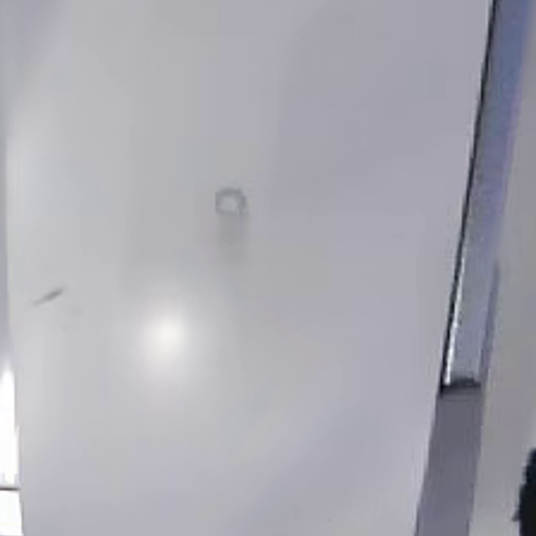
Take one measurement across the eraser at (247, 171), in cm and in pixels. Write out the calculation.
Real size ~ 6.2 cm
Endpoints: (6, 139), (462, 201)
Apparent size = sqrt((462 - 6)**2 + (201 - 139)**2) = 460 px
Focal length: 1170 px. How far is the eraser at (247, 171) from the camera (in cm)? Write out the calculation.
Distance from the camera = focal length * real size / apparent size = 1170 * 6.2 / 460 = 15.8 cm
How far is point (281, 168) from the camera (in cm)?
15.8
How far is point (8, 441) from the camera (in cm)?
21.5
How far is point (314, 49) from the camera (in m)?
0.15
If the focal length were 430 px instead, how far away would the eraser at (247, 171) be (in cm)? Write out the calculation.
Distance from the camera = focal length * real size / apparent size = 430 * 6.2 / 460 = 5.8 cm
